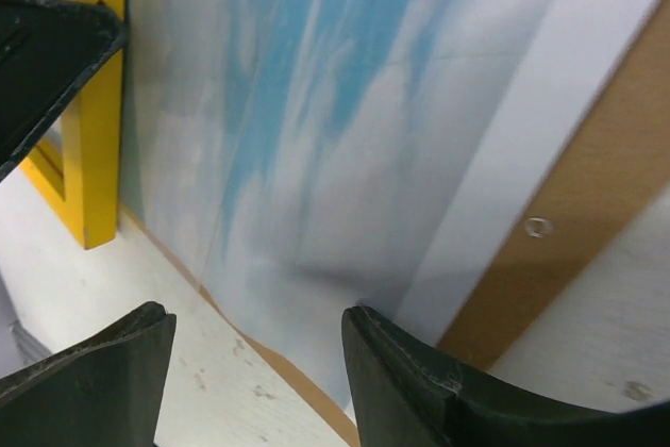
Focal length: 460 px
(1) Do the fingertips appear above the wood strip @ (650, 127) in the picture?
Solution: No.
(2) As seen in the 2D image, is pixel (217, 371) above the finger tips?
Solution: No.
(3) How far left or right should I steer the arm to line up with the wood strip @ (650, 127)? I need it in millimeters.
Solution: Right 72 millimeters.
